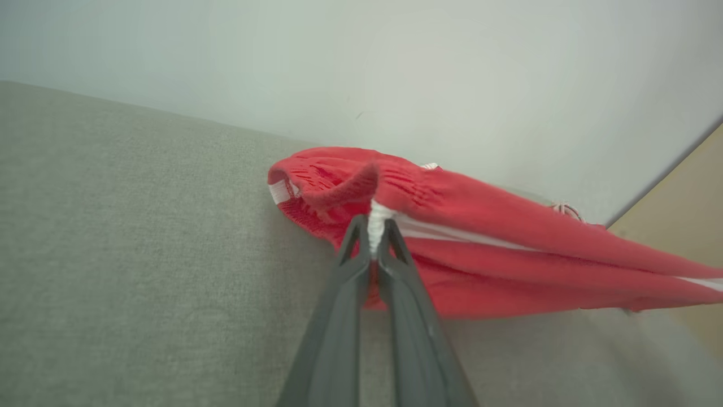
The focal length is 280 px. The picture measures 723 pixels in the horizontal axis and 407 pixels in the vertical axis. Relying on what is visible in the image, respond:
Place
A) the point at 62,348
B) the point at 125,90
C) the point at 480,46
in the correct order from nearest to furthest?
the point at 62,348
the point at 125,90
the point at 480,46

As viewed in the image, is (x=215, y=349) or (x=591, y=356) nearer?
(x=215, y=349)

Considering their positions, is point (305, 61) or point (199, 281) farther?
point (305, 61)

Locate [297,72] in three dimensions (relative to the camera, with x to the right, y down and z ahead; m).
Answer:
(-0.114, -0.248, 0.471)

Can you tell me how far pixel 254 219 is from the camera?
0.213 m

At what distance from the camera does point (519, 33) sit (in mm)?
525

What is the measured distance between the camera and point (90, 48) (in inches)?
14.52

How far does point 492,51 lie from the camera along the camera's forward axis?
537 mm

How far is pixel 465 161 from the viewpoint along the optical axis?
2.327 ft

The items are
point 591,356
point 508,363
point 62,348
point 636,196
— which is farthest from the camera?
point 636,196

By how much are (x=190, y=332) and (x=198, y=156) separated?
171 millimetres

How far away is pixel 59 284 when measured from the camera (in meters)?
0.131

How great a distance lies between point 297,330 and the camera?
0.162 metres

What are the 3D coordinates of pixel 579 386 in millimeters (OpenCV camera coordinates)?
(183, 145, 222)

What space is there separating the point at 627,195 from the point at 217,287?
1.460m

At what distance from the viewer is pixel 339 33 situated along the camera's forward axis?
450 mm

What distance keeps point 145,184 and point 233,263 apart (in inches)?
3.85

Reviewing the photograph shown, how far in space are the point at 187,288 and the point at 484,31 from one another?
623 mm

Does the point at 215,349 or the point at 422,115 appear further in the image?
the point at 422,115

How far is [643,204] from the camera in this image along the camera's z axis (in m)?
0.979

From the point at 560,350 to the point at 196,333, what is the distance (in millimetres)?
292

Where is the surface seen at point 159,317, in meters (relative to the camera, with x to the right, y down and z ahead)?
(-0.106, 0.054, 0.139)

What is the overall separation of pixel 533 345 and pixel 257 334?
22.9 centimetres
